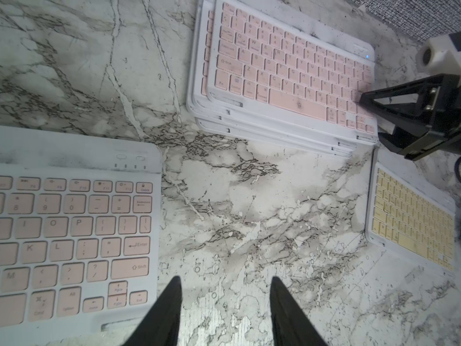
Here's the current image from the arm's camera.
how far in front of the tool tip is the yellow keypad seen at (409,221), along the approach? 197 mm.
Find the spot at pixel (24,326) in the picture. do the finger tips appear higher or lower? Higher.
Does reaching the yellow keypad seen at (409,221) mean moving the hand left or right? Right.
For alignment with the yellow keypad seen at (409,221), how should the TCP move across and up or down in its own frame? 316 mm to the right and 124 mm down.
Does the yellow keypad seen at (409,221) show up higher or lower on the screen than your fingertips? Higher.
